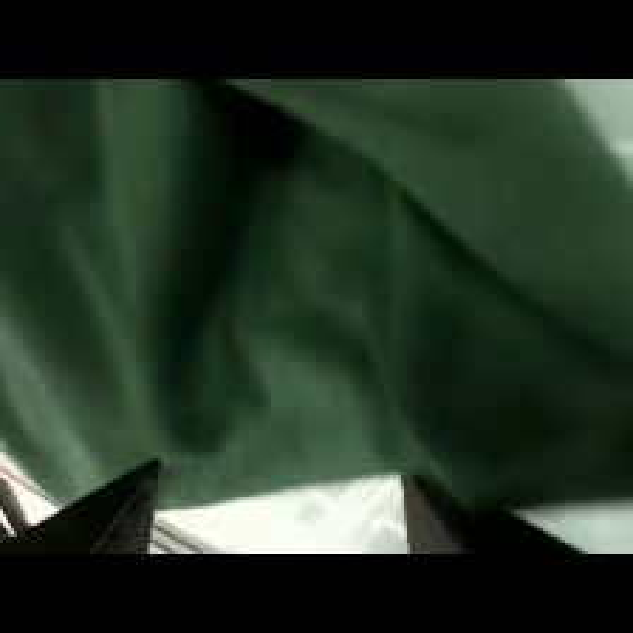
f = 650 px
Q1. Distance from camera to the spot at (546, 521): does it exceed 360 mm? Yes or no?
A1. No.

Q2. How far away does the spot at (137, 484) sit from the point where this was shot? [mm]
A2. Approximately 172 mm.

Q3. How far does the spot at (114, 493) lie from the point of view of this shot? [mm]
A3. Approximately 165 mm.

